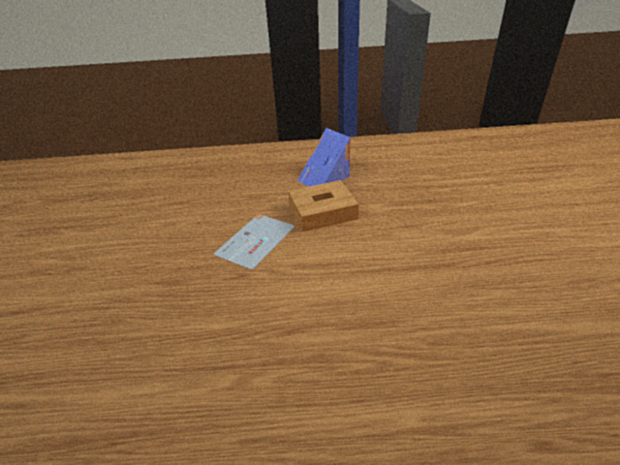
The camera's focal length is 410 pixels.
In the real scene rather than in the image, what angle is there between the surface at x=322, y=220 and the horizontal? 90 degrees.
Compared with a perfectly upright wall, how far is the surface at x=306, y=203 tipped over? 89 degrees.
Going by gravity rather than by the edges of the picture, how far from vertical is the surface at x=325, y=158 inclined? 44 degrees.
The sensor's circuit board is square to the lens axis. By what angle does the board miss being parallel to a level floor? 52 degrees.
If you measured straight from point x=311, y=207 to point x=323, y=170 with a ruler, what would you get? 9 cm.
